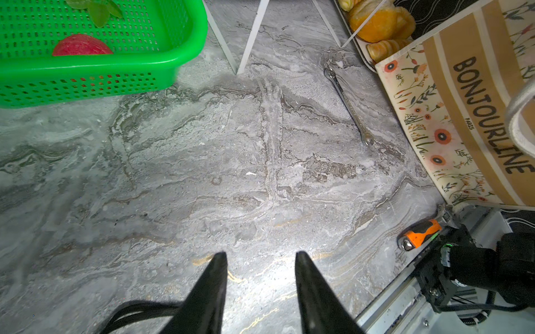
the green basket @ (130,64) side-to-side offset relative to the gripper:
left: 0.115 metres
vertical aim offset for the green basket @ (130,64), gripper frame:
up: 0.081 metres
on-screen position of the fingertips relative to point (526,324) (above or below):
above
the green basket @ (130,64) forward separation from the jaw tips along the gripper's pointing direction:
0.122 metres
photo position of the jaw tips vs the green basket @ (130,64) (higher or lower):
lower
